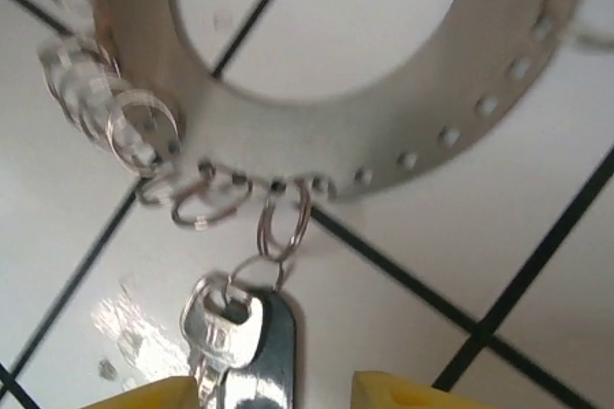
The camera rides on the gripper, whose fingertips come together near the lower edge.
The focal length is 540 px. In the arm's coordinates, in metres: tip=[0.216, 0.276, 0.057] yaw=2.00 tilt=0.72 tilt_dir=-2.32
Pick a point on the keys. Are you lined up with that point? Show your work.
Keys: at (246, 370)
Going straight down, the gripper lands at: (333, 371)
Offset right in the picture ≈ -0.023 m
Offset up in the picture ≈ 0.001 m
Picture right, in the arm's axes = (cos(yaw), sin(yaw)) = (cos(2.00), sin(2.00)) = (-0.416, 0.909)
Picture up, in the arm's axes = (-sin(yaw), cos(yaw)) = (-0.909, -0.416)
Move = offset right × picture right + offset up × picture up = -0.023 × (-0.416, 0.909) + 0.001 × (-0.909, -0.416) = (0.009, -0.021) m
Target = tip + move = (0.216, 0.276) + (0.009, -0.021) = (0.225, 0.255) m
Distance to move = √(0.009² + (-0.021)²) = 0.023 m
Lined up (within 0.02 m)? 0.023 ≥ 0.02, so no
